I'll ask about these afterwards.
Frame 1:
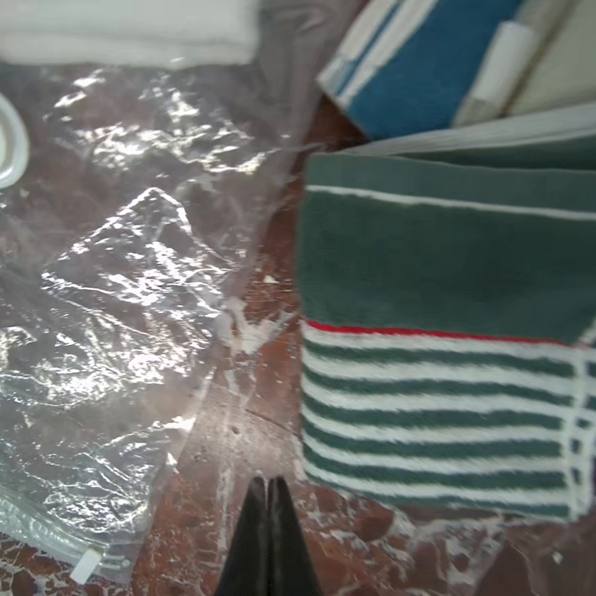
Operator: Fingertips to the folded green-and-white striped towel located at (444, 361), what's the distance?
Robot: I'd put it at 13.5 cm.
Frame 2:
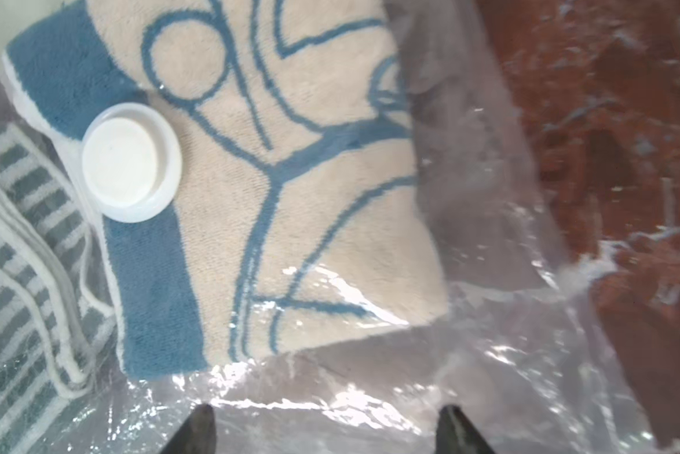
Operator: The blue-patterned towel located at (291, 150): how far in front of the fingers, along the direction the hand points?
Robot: Roughly 8.6 cm.
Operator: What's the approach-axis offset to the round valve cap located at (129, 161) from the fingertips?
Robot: 8.2 cm from the fingertips.
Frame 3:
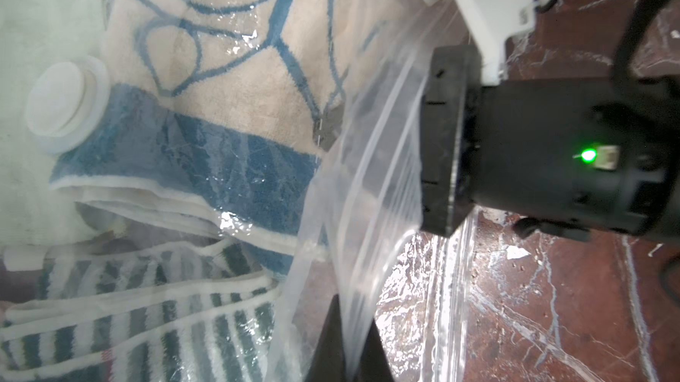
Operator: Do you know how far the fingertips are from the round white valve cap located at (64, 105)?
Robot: About 18.1 cm from the round white valve cap located at (64, 105).
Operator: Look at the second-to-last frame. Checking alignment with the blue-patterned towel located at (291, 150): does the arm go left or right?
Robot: Left, I think.
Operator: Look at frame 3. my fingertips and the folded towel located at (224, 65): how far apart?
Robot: It's 14.4 cm.
